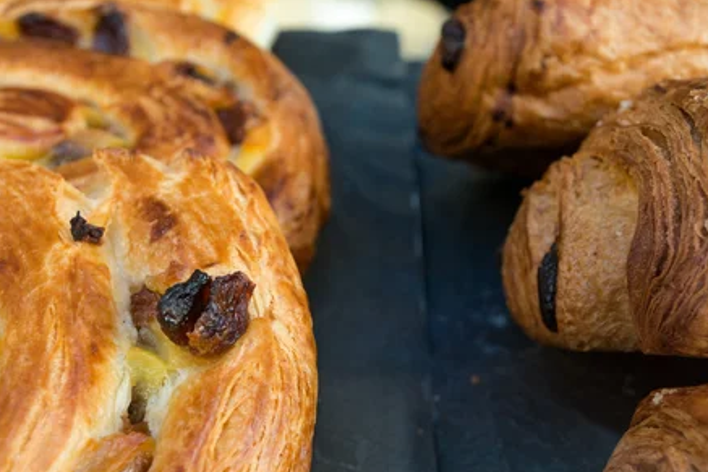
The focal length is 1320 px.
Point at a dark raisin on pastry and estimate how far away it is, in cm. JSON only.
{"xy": [206, 312], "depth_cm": 21.1}
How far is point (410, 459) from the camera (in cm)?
26.0
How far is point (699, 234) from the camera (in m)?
0.22
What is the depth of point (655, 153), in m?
0.23
